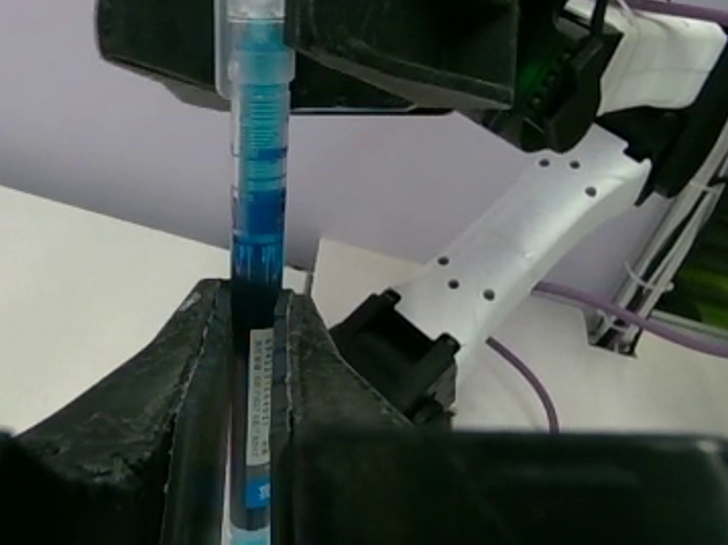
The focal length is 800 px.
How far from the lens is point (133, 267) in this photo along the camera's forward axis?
2.281ft

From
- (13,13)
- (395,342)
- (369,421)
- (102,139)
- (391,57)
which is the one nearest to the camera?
(369,421)

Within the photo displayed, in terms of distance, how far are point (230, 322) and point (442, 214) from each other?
659 mm

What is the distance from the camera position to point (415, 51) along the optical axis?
162 mm

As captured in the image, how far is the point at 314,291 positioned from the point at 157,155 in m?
0.201

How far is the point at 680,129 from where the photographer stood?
518 millimetres

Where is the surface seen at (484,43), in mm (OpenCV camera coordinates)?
(27, -52, 181)

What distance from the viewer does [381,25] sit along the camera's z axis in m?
0.146

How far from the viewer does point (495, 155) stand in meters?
0.740

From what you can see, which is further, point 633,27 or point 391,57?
point 633,27

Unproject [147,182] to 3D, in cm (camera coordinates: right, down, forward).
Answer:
(-21.3, -8.9, 76.7)

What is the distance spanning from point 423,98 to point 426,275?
0.325m

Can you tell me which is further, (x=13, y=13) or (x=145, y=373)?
(x=13, y=13)

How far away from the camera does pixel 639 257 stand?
0.773 metres

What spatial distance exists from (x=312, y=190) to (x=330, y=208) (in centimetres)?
2.6

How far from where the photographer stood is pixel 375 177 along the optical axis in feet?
2.489

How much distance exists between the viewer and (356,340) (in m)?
0.478

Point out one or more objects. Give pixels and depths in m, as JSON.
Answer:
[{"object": "blue pen", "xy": [257, 133], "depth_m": 0.125}]
